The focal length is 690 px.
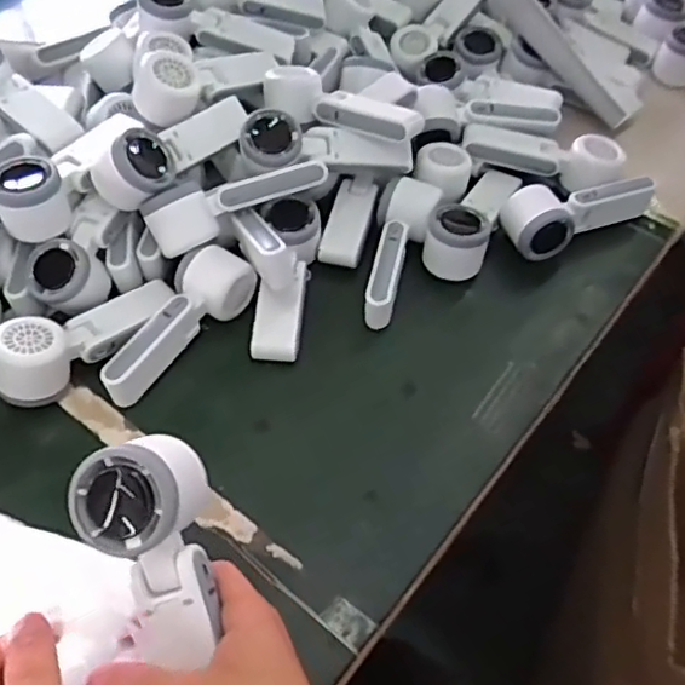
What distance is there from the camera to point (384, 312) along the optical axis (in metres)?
0.637

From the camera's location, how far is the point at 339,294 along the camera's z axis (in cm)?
66.0

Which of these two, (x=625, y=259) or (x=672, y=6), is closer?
(x=625, y=259)

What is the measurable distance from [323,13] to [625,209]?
40.8 centimetres

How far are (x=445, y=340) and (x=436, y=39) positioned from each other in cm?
41.3

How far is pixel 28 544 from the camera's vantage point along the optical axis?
0.472m

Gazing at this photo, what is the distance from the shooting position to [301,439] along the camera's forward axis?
1.836ft

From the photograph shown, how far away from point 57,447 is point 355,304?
28.8 cm

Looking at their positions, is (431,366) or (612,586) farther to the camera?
(612,586)

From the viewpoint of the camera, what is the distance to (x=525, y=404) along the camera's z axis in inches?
22.84

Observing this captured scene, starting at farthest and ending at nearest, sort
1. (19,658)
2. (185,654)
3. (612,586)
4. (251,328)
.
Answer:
(612,586) > (251,328) > (185,654) > (19,658)

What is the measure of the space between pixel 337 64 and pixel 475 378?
39.6 cm

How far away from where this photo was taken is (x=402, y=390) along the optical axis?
2.007 feet

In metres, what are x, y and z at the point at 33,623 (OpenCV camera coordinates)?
(-0.148, 0.135, 0.331)

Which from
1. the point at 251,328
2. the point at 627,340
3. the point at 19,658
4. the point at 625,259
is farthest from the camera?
the point at 627,340

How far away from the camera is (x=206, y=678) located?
13.20 inches

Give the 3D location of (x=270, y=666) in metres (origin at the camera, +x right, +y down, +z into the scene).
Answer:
(-0.036, 0.163, 0.346)

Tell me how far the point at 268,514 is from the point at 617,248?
463mm

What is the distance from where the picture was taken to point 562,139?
0.837 meters

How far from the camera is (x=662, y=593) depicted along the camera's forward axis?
0.662 m

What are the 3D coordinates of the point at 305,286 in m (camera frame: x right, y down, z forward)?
(-0.034, -0.052, 0.642)

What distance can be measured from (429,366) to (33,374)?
1.091ft

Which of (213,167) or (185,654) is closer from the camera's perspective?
(185,654)
